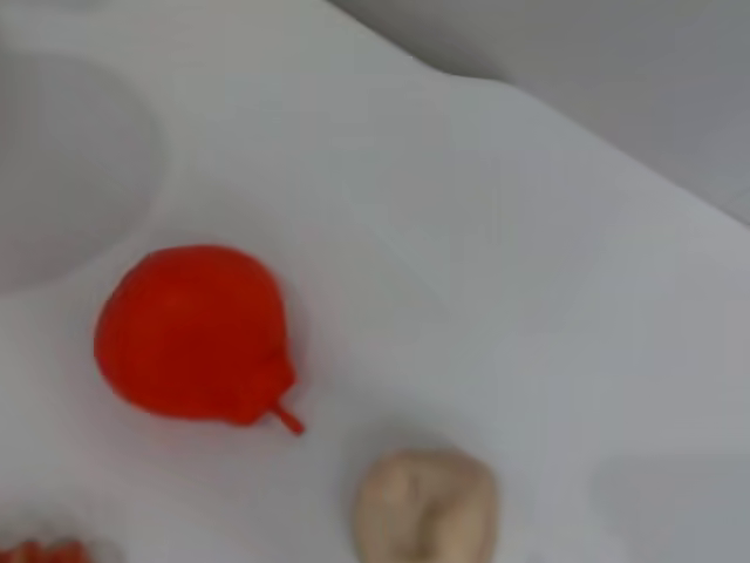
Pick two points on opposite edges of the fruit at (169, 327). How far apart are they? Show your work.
Physical span ~ 8.7 cm
Edges: (99, 318), (288, 344)
Span in pixels = sqrt((288 - 99)**2 + (344 - 318)**2) = 191 px
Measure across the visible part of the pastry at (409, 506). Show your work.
Physical span ~ 6.5 cm
Edges: (354, 506), (498, 506)
Span in pixels = 498 - 354 = 144 px
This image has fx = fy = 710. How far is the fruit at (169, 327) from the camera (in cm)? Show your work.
Distance = focal length * physical span / span in pixels = 710 * 8.7 / 191 = 32.3 cm
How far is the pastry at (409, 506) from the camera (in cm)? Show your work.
Distance = focal length * physical span / span in pixels = 710 * 6.5 / 144 = 32.0 cm
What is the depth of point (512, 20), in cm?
39.6
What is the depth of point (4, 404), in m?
0.358
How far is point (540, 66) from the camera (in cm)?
41.3
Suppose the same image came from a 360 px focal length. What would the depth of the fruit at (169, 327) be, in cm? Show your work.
Distance = focal length * physical span / span in pixels = 360 * 8.7 / 191 = 16.4 cm
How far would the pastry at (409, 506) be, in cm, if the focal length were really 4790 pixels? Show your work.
Distance = focal length * physical span / span in pixels = 4790 * 6.5 / 144 = 216.2 cm
